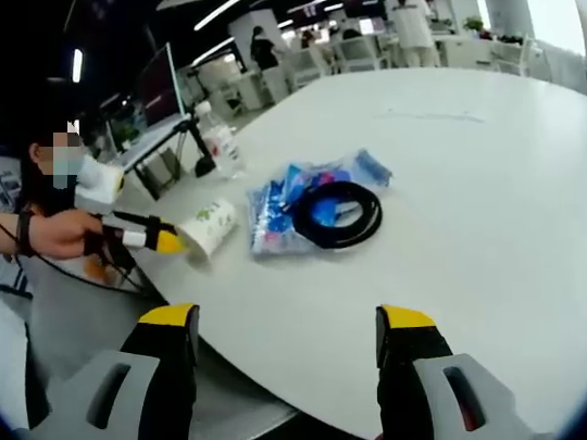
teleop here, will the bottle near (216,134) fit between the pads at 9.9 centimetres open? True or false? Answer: true
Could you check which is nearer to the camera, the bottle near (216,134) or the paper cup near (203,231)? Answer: the paper cup
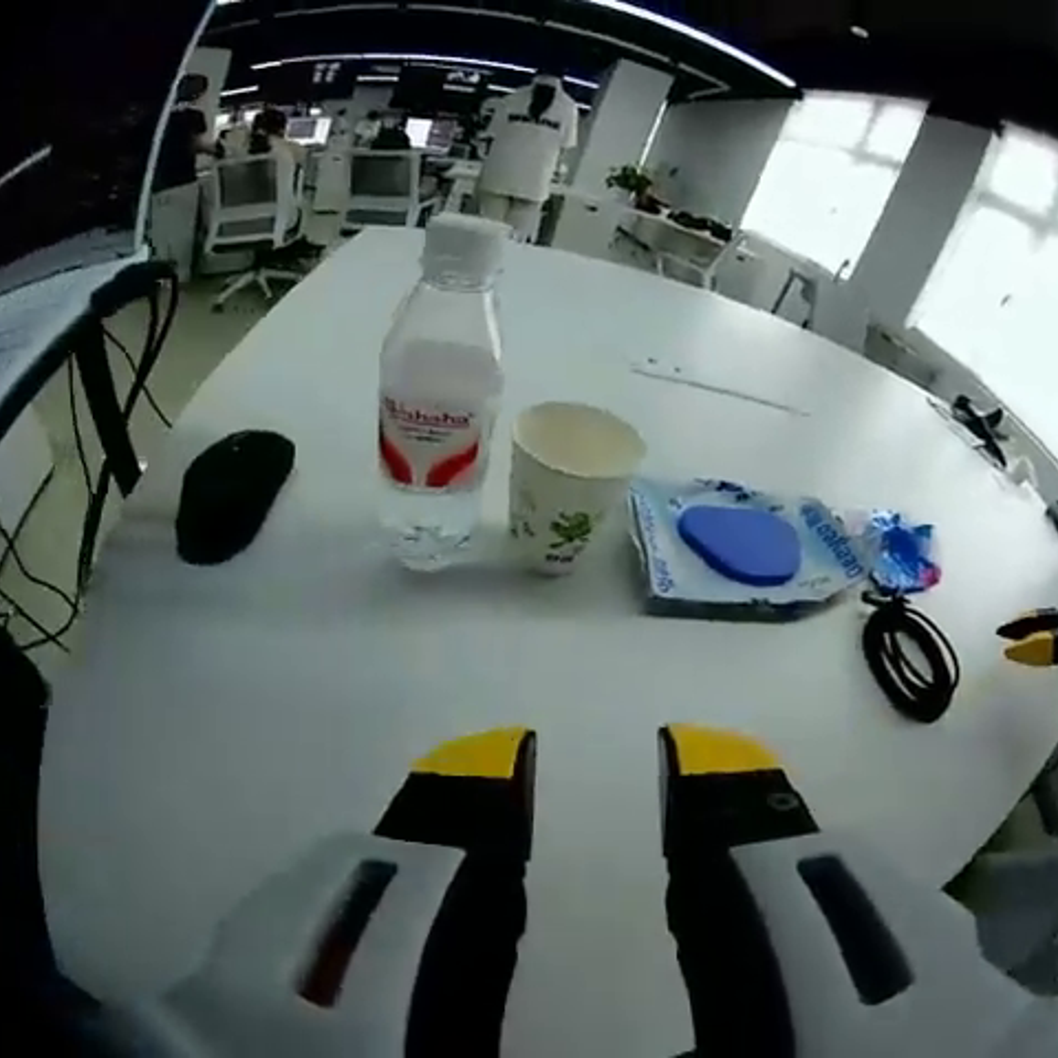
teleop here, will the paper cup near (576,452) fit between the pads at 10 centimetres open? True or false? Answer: true
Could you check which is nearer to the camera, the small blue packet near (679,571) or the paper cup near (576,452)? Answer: the paper cup
